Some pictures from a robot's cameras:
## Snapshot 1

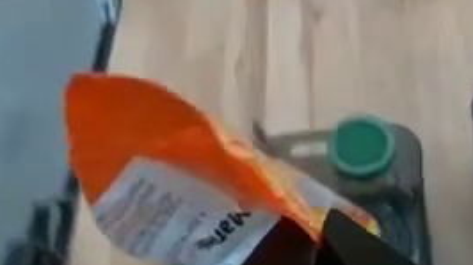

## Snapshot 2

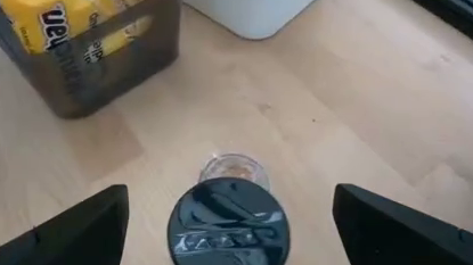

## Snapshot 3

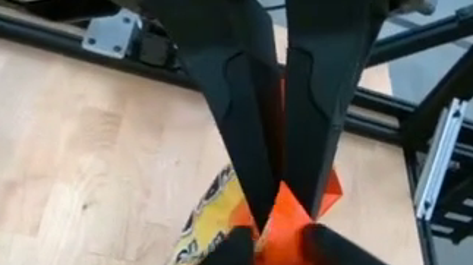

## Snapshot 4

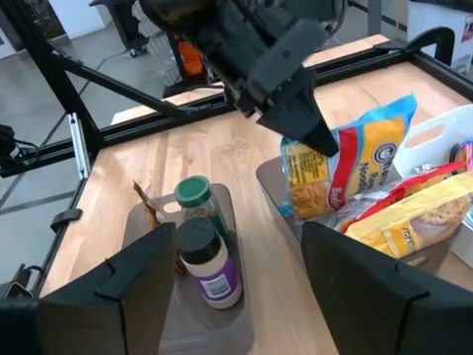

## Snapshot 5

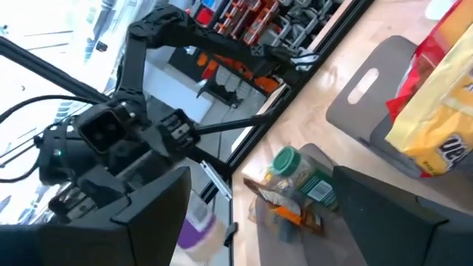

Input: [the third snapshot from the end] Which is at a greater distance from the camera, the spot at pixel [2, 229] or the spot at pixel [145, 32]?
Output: Probably the spot at pixel [145, 32].
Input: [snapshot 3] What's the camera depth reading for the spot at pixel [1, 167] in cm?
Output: Looks like 45.9 cm.
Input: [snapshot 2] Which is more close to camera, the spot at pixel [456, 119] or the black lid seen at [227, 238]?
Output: It's the black lid seen at [227, 238].
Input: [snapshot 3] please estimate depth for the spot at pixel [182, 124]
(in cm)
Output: I'd estimate 56.6 cm.
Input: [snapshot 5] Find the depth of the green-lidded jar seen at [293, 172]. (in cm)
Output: The camera is 30.6 cm from the green-lidded jar seen at [293, 172].
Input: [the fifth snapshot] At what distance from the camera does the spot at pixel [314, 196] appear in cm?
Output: I'd say 32.5 cm.
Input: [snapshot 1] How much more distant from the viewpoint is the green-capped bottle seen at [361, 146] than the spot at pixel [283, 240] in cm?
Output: Roughly 28.7 cm.
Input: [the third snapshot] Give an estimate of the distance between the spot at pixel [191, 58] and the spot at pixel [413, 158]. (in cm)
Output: My estimate is 59.3 cm.
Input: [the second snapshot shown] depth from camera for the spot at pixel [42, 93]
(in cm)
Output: I'd say 25.0 cm.
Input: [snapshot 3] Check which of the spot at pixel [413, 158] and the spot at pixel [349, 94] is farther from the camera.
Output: the spot at pixel [413, 158]
